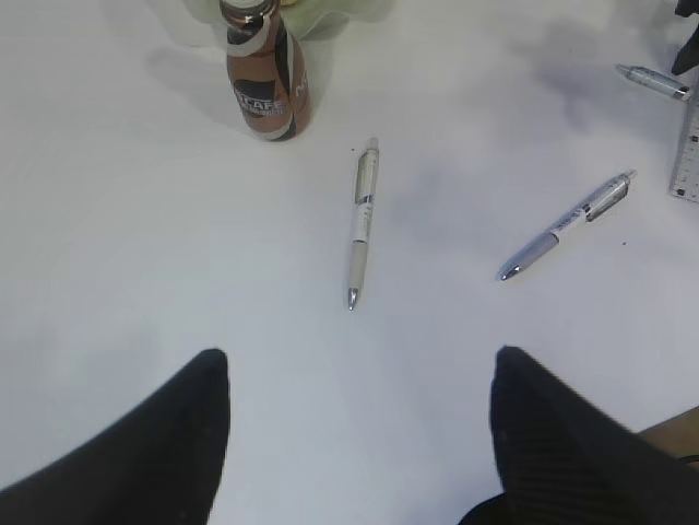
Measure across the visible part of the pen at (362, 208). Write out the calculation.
Real size ~ 14.8 cm
Edges: (351, 310), (370, 139)
Size in the image = sqrt((370 - 351)**2 + (310 - 139)**2) = 172 px
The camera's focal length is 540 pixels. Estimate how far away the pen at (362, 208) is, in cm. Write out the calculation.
Depth = focal length * real size / size in the image = 540 * 14.8 / 172 = 46.5 cm
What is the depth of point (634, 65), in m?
0.481
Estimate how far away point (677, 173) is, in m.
0.448
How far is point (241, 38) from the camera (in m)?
0.350
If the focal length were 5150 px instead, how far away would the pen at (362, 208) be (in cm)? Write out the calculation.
Depth = focal length * real size / size in the image = 5150 * 14.8 / 172 = 443.1 cm
